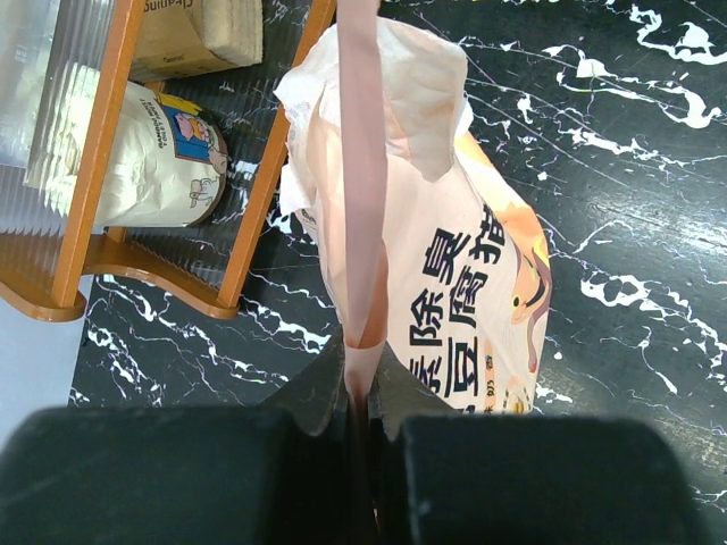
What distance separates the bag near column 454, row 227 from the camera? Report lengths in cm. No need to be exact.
18 centimetres
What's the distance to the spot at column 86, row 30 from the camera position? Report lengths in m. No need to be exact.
0.31 metres
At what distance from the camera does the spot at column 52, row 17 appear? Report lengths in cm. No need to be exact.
30 centimetres
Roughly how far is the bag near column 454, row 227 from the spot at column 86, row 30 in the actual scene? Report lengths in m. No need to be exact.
0.31 metres
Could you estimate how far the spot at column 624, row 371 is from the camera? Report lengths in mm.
320 millimetres
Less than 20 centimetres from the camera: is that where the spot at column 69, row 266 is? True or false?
false
